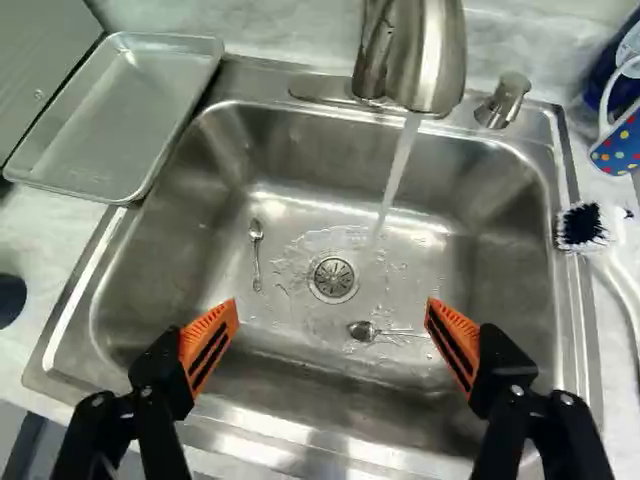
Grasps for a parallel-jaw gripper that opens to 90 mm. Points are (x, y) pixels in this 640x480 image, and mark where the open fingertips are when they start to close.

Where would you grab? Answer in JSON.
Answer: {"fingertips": [[482, 89], [522, 111]]}

